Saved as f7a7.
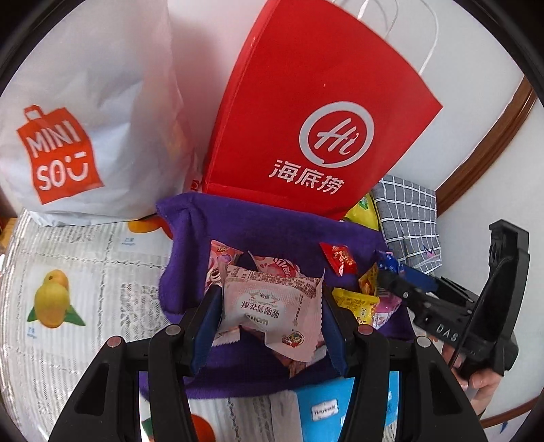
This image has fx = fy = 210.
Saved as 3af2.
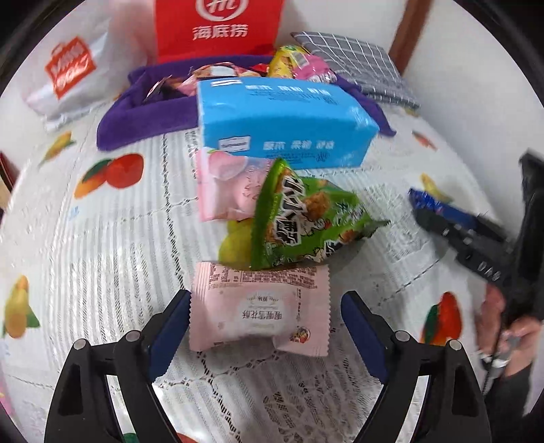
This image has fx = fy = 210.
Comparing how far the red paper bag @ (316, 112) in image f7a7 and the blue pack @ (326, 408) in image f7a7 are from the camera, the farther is the red paper bag.
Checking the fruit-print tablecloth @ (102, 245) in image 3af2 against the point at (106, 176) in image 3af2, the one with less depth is the fruit-print tablecloth @ (102, 245) in image 3af2.
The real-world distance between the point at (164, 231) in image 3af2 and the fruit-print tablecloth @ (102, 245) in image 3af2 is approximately 5.5cm.
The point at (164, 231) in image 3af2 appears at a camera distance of 13.6cm.
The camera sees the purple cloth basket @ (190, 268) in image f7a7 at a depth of 19.5cm.
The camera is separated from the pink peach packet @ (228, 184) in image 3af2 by 12.7cm.
